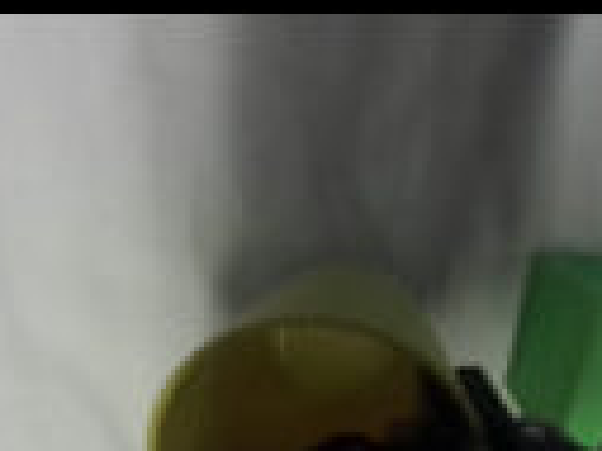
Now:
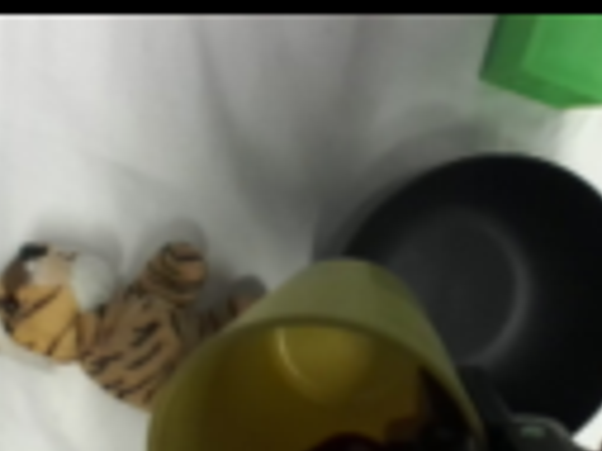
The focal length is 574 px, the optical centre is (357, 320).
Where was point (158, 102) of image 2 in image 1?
out of view
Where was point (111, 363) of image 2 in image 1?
out of view
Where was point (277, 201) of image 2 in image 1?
out of view
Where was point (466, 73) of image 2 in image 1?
hidden
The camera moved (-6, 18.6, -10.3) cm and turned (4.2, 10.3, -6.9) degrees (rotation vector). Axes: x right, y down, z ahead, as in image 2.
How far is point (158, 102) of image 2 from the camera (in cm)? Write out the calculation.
Same point in image 1: out of view, so can't triangulate
Estimated depth ≈ 30.4 cm
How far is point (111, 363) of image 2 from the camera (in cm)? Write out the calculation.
Same point in image 1: out of view, so can't triangulate
Estimated depth ≈ 28.0 cm
